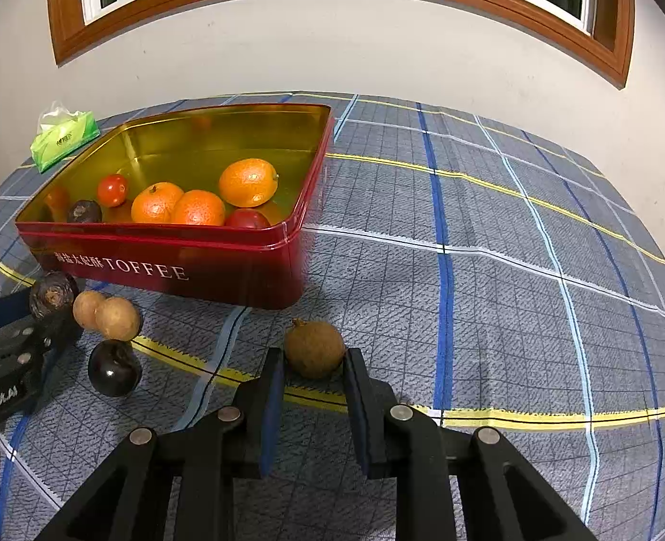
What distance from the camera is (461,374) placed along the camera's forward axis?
12.5cm

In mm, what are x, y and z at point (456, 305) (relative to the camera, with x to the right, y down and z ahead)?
(69, 19, 152)

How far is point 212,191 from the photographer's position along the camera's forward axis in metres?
0.216

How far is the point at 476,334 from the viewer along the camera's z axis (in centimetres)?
14.0

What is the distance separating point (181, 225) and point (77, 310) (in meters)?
0.081

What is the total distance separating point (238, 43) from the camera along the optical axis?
1.515 ft

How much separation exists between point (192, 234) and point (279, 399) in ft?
0.248

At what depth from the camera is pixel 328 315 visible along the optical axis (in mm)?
144

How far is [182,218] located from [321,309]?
8.8cm

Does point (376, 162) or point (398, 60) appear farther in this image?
point (398, 60)

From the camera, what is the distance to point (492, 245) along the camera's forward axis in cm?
18.9

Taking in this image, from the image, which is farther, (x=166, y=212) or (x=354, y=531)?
(x=166, y=212)

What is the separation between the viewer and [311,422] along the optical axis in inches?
4.27

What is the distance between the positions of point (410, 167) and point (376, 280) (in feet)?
0.479

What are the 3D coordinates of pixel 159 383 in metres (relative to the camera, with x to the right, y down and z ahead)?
(-0.080, 0.052, 0.112)

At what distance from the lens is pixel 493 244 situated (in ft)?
0.623

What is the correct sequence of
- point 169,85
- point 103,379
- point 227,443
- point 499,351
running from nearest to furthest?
1. point 227,443
2. point 103,379
3. point 499,351
4. point 169,85
